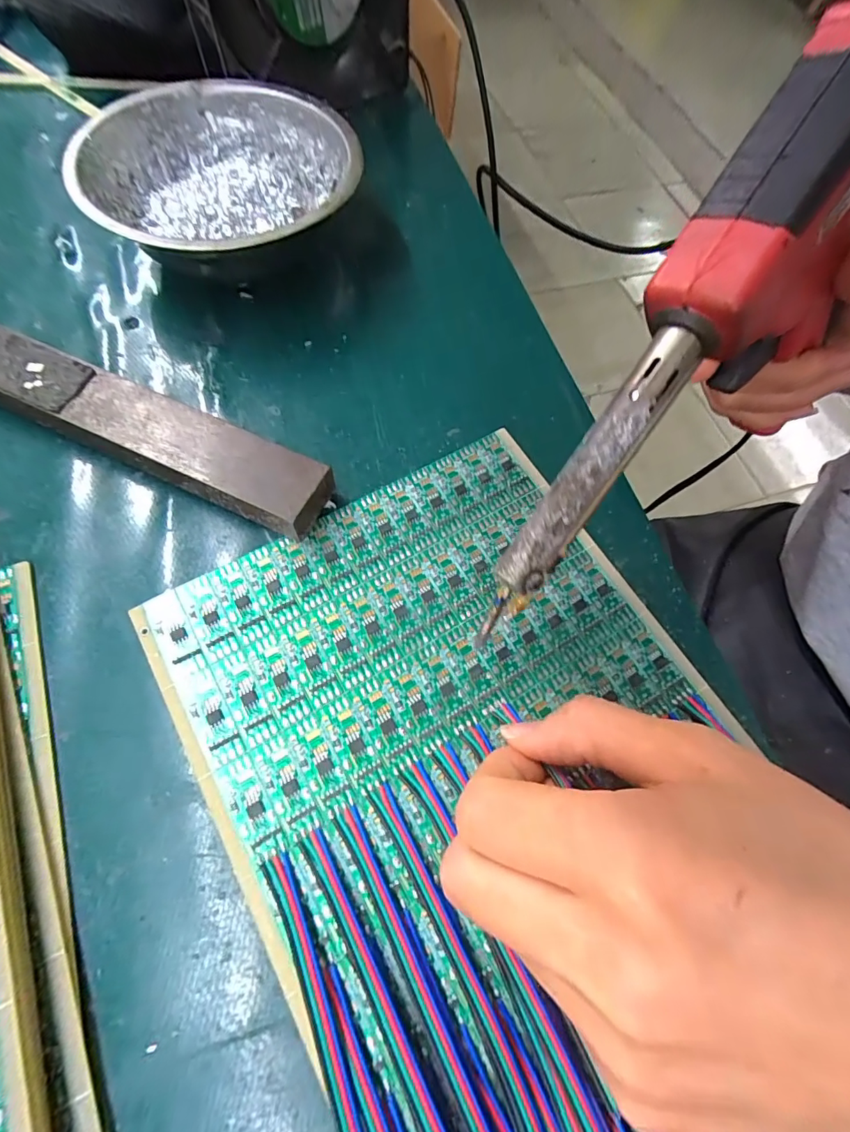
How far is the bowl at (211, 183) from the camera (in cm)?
23.3
